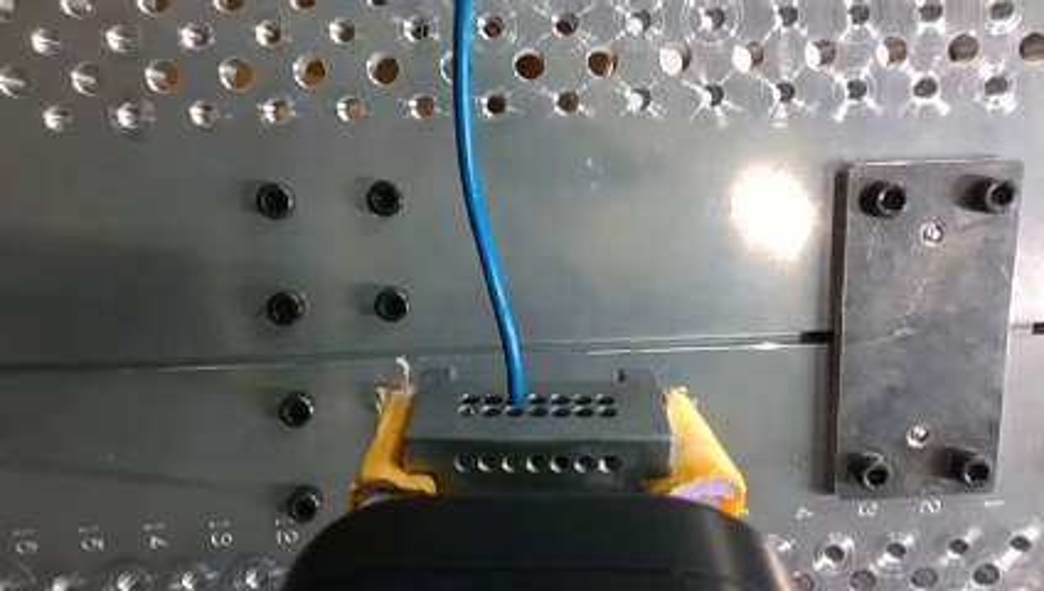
The real-world width of the small dark plate is close to 2.0in.
The small dark plate has a depth from the camera of 8.6in.
At its longest, the small dark plate measures roughly 3.9in.
